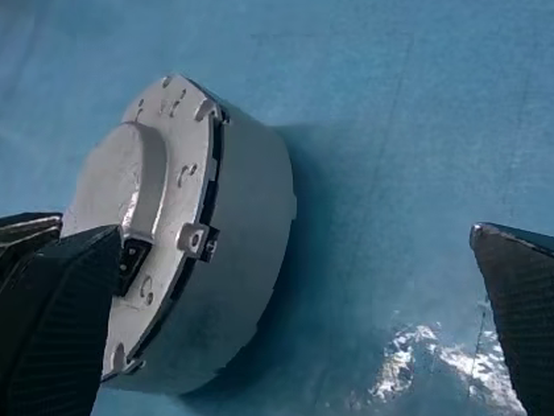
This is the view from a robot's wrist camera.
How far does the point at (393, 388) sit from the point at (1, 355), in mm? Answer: approximately 92 millimetres
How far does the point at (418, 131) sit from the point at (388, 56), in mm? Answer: approximately 33 millimetres
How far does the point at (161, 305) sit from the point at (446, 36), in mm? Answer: approximately 111 millimetres
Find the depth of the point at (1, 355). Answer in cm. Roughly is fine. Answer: approximately 6 centimetres
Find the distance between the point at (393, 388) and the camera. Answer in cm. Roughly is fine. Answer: approximately 13 centimetres
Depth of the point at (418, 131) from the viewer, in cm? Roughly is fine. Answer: approximately 15 centimetres
